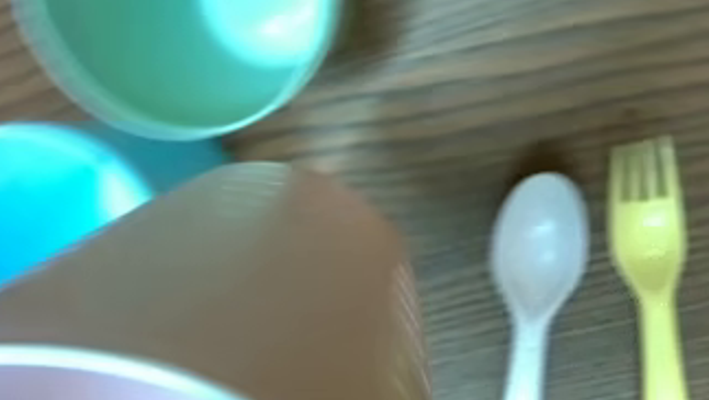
When you look at this picture and think about how far things are from the camera, which would you say is nearer, the point at (49, 108) or the point at (543, 196)? -> The point at (543, 196).
Checking: how far is the point at (543, 196) from the point at (484, 385)? Give it in meters. -> 0.083 m.
Q: distance between the point at (664, 67) and the point at (130, 157)? Give it in meters. -> 0.172 m.
From the camera's point of view, is the point at (159, 124) more than 0.45 m away? Yes or no? -> No.
distance from camera to the point at (664, 67)? Give it in meters. -> 0.232 m.
depth from camera for the point at (130, 157)
Give it in meters. -> 0.200 m.
Camera-to-point at (484, 385) range? Give it in meters. -> 0.276 m.
What is the true 3D distance from the point at (7, 161) to the point at (49, 108)? Give it in meters. -> 0.075 m.
